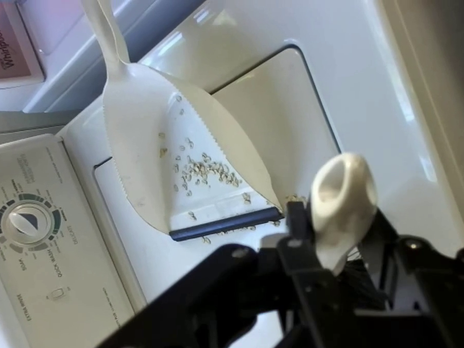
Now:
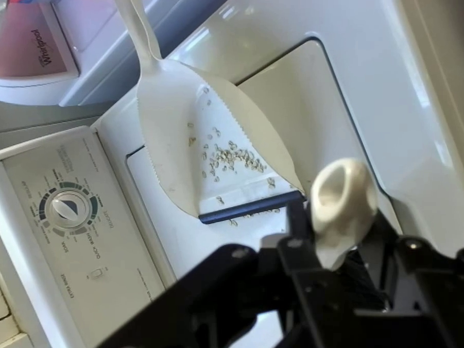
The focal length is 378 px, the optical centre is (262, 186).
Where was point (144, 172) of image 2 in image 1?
[112, 184]
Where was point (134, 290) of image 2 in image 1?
[99, 312]
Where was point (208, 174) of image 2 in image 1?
[180, 188]
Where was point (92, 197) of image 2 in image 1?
[55, 211]
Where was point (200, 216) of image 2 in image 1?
[171, 233]
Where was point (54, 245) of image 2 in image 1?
[11, 262]
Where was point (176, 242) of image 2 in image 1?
[145, 260]
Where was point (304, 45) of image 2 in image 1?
[282, 53]
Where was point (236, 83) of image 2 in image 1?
[210, 92]
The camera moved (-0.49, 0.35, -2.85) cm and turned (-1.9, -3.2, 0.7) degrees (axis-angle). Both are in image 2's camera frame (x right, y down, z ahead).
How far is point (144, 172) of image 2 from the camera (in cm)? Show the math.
Same point in image 1: (112, 184)
Lens distortion: small
Corrected for the turn = (112, 184) rotated by (1.9, 3.2, -0.7) degrees = (136, 173)
Parallax in x = 136 − 144 = -8 px, too small to triangulate
Estimated depth ≈ 65.4 cm
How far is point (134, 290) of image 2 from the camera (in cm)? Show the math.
Same point in image 1: (99, 312)
Lens distortion: small
Corrected for the turn = (99, 312) rotated by (1.9, 3.2, -0.7) degrees = (126, 297)
Parallax in x = 126 − 134 = -8 px, too small to triangulate
Estimated depth ≈ 67.5 cm
